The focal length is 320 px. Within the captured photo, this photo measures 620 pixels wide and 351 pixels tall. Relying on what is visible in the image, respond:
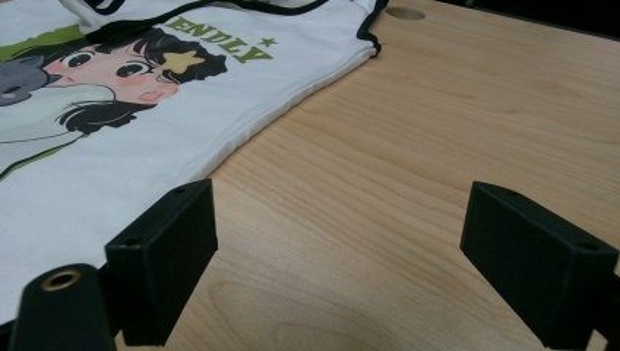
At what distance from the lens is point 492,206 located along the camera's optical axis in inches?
3.34

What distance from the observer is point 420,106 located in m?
0.233

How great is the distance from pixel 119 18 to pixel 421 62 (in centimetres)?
28.8

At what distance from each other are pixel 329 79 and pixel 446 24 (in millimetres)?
218

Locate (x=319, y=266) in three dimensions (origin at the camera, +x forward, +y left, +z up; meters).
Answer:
(0.134, -0.004, -0.039)

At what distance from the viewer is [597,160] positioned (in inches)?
7.91

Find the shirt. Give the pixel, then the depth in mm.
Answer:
[110,132], 182 mm

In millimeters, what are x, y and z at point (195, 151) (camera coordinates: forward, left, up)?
(175, 63, 13)

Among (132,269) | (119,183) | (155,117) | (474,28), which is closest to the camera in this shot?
(132,269)

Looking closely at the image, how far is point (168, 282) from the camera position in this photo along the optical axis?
2.71 inches

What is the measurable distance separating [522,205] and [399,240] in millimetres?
72

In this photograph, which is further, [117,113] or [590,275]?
[117,113]

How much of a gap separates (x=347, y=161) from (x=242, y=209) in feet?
0.219

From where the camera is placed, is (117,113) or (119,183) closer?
(119,183)

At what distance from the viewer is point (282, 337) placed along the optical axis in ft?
0.371

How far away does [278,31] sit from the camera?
306mm

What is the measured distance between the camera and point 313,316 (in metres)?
0.119

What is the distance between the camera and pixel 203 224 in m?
0.087
